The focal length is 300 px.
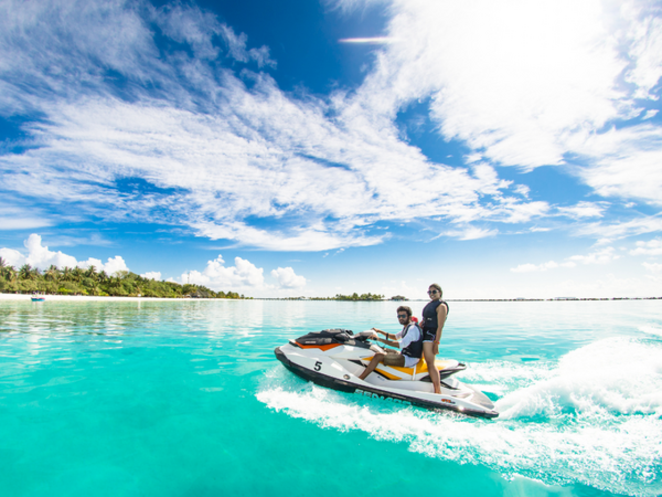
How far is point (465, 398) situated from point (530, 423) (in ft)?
3.24

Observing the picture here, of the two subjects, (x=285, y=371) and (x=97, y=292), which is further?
(x=97, y=292)

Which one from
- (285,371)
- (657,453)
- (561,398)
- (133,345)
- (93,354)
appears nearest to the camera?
(657,453)

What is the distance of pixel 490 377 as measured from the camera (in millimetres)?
7828

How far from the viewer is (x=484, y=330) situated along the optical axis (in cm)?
1809

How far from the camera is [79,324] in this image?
59.3 ft

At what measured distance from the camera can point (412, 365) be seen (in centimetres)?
593

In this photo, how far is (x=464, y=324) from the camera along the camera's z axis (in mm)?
22109

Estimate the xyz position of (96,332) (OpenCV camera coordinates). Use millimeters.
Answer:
(-11667, 4155, 14875)

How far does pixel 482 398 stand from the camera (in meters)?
5.50

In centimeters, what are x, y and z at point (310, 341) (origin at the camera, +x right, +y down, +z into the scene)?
(-49, 216, 693)

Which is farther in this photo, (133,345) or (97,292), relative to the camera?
(97,292)

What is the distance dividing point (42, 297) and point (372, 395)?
7333 centimetres

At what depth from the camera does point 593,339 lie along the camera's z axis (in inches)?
566

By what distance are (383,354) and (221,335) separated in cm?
1148

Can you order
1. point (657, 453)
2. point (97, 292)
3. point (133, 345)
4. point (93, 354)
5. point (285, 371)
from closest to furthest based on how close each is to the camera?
point (657, 453)
point (285, 371)
point (93, 354)
point (133, 345)
point (97, 292)

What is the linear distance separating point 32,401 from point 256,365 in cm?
464

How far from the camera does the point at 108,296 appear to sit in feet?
254

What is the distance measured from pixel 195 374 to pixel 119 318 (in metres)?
20.4

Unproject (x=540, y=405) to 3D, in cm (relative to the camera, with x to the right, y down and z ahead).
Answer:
(378, 282, 539)

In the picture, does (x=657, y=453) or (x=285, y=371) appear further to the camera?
(x=285, y=371)

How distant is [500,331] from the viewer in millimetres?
17828

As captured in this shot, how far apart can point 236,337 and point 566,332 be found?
1816 cm
